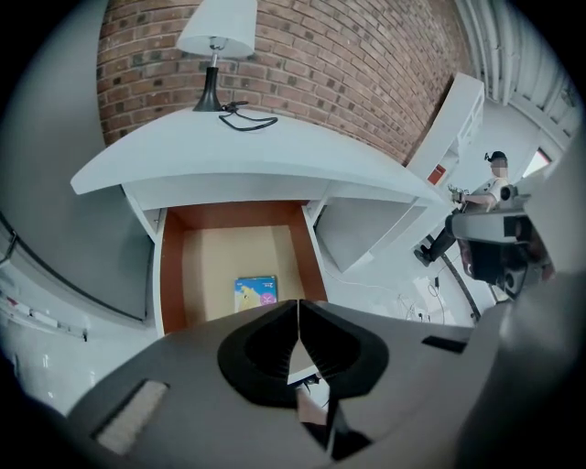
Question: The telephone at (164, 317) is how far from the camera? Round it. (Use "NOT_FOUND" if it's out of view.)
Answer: NOT_FOUND

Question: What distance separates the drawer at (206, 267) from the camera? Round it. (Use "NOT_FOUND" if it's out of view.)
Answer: That's 11 inches.

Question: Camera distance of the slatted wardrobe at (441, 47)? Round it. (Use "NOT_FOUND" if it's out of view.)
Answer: NOT_FOUND

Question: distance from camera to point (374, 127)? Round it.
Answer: The camera is 29 inches from point (374, 127).

